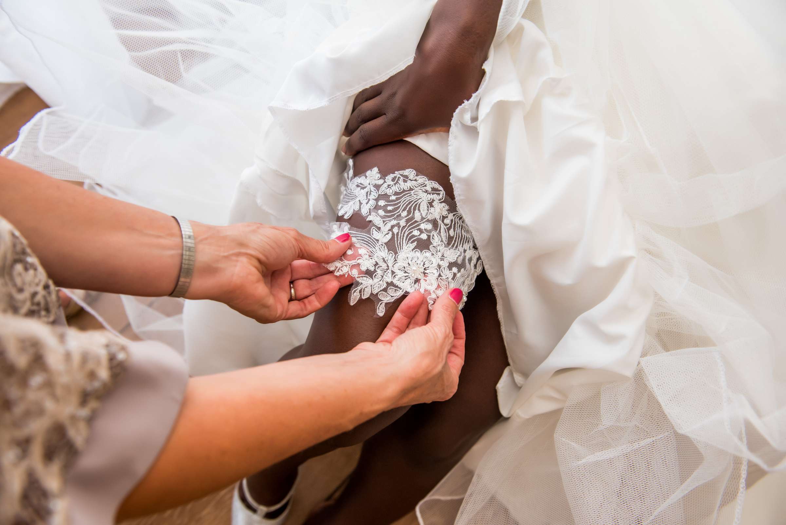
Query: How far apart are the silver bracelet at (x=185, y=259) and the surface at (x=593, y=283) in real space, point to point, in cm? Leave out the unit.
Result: 33.2
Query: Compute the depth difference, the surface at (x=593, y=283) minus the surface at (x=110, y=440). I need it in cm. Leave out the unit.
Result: 17.9
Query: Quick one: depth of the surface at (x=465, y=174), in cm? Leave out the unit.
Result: 44.3
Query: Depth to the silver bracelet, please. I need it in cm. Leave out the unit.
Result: 42.0
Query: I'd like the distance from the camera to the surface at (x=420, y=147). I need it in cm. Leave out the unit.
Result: 47.2
